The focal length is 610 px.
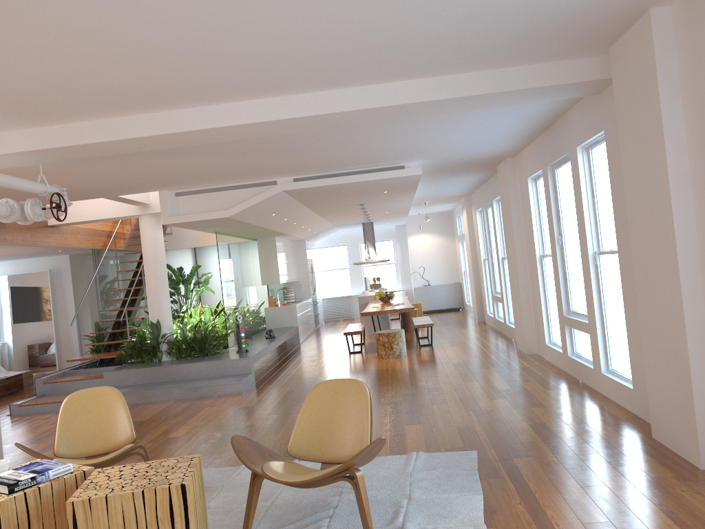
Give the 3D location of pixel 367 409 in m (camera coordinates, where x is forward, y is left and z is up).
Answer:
(3.67, -0.09, -0.87)

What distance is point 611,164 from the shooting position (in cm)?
492

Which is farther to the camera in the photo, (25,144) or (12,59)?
(25,144)

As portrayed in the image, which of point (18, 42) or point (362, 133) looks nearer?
point (18, 42)

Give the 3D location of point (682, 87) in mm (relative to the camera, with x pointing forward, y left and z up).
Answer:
(3652, -1975, 1060)

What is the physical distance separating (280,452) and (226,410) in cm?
206

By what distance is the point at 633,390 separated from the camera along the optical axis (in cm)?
496

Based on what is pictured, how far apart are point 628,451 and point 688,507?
37.0 inches

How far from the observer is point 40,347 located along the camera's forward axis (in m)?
12.4

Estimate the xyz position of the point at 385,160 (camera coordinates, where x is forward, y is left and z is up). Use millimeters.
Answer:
(7522, -411, 1277)

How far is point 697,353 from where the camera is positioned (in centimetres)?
367

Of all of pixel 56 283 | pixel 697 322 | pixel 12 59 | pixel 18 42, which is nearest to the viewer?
pixel 18 42

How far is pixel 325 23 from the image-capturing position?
11.1 ft

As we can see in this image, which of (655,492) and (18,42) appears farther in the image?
(655,492)

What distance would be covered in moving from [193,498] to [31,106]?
2984mm

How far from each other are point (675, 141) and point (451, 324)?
967 cm

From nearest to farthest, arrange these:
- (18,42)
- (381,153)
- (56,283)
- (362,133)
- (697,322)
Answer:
(18,42) < (697,322) < (362,133) < (381,153) < (56,283)

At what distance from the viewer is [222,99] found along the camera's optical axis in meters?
4.58

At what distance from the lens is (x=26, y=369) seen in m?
12.4

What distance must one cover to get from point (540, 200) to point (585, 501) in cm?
493

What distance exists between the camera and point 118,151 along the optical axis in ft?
16.8

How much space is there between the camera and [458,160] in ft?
26.7

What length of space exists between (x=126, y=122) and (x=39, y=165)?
1528 mm
